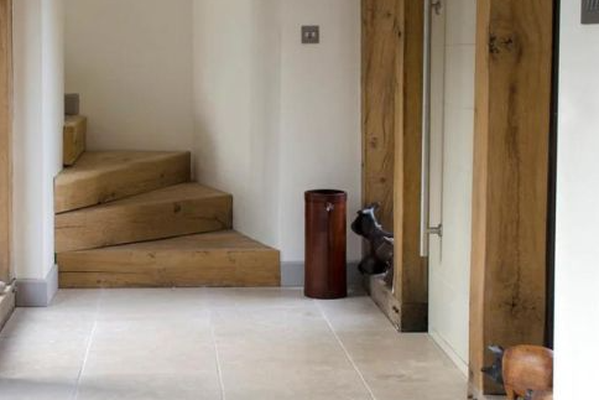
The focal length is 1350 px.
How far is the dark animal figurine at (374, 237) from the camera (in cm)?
686.3
